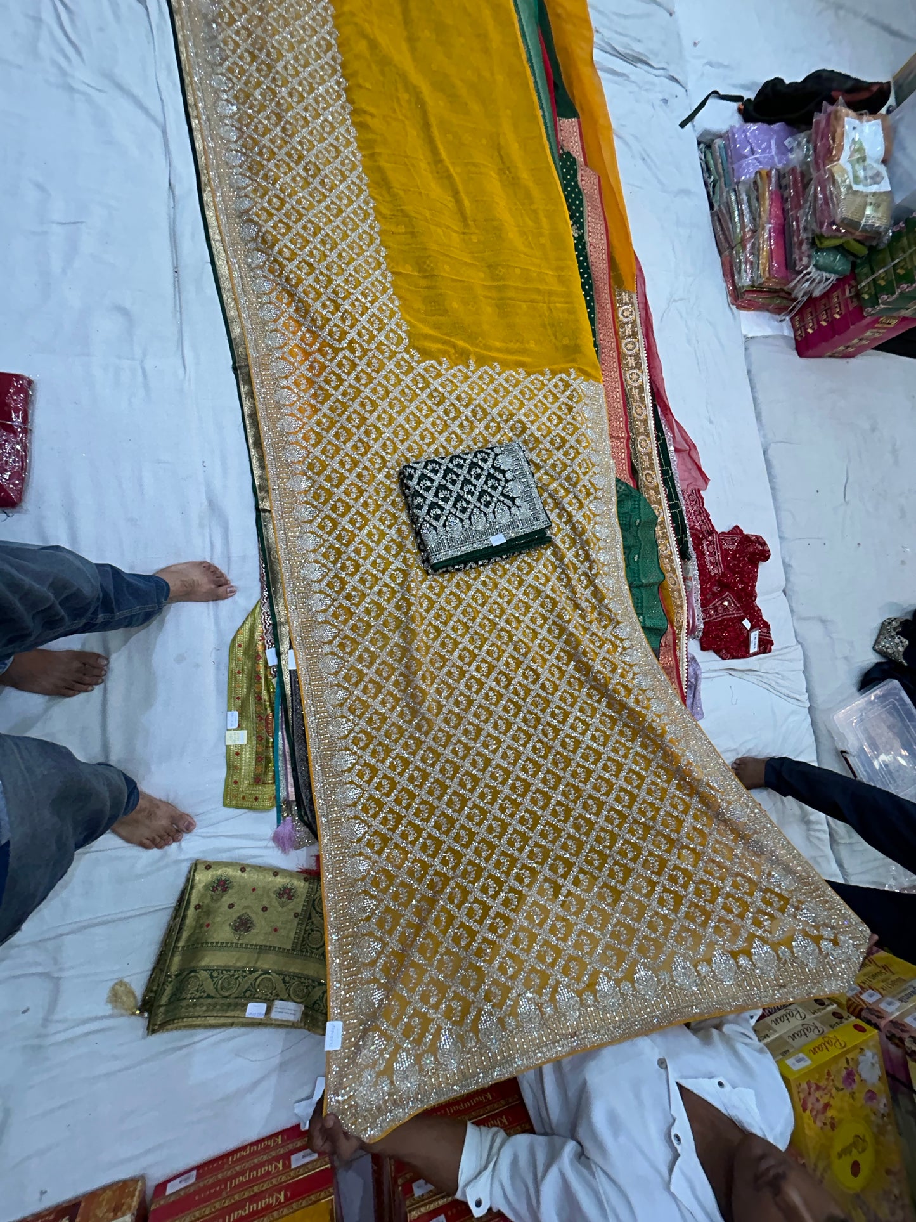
What size is the gold brocade fabric at <250, 719> along its longest edge?
a) 0.26 metres
b) 0.38 metres
b
In this image, is the stack of packaged fabric at <795, 204> narrower than 0.7 metres?
a) Yes
b) No
a
Could you tell me how far apart the stack of packaged fabric at <795, 204> and the gold brocade fabric at <250, 719> really are?
a) 1.18 metres
b) 1.80 metres
b
What's the depth of the cardboard box at <804, 1032> in this frame?
a) 0.72 metres
b) 1.32 metres
b
